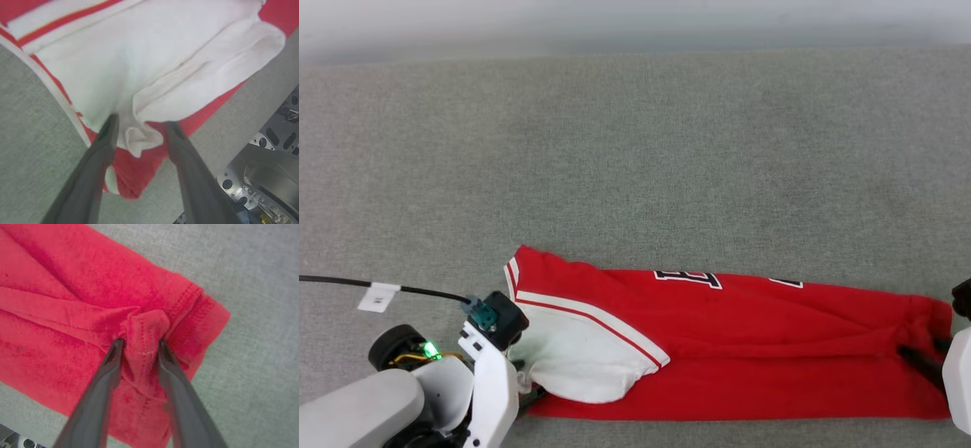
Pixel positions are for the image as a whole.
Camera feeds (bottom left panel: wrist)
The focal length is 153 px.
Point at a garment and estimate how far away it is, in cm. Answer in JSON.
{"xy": [32, 301], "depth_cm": 10.9}
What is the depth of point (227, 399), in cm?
10.4
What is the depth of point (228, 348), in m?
0.101
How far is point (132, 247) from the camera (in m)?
0.099
